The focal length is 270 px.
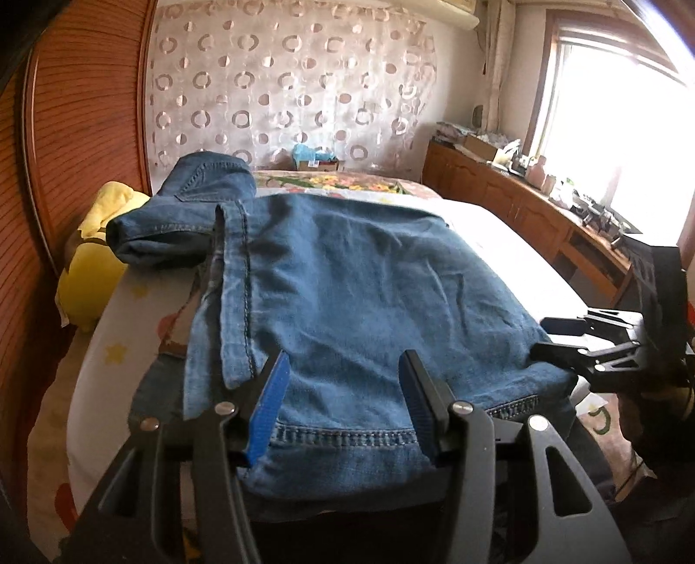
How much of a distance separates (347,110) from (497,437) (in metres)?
2.187

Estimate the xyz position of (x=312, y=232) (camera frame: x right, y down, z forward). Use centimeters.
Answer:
(-2.6, -4.6, 21.6)

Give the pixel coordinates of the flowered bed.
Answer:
[108, 347]

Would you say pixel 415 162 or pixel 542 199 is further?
pixel 415 162

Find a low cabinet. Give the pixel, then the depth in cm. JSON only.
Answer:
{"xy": [521, 208], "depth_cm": 128.3}

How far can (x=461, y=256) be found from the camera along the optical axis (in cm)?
24.3

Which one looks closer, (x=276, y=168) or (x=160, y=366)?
(x=160, y=366)

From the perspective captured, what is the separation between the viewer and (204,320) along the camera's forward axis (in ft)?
0.446

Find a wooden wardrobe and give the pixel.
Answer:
[78,129]

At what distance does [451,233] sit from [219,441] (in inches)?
11.10

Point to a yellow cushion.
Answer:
(95, 260)

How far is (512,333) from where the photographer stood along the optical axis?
0.184 m

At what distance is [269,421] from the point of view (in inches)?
3.17

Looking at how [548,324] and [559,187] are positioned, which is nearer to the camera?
[548,324]

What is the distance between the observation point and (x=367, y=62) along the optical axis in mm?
1466

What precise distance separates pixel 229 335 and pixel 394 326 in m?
0.109

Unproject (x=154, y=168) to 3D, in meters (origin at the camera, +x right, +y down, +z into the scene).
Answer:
(-1.512, -0.947, 1.557)

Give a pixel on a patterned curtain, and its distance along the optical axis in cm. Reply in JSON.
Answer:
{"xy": [282, 87], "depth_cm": 149.0}

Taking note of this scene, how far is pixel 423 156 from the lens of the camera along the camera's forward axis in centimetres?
210.3

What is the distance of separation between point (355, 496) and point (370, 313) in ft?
0.399

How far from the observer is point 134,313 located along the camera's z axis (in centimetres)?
19.7

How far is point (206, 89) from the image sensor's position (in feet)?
4.301
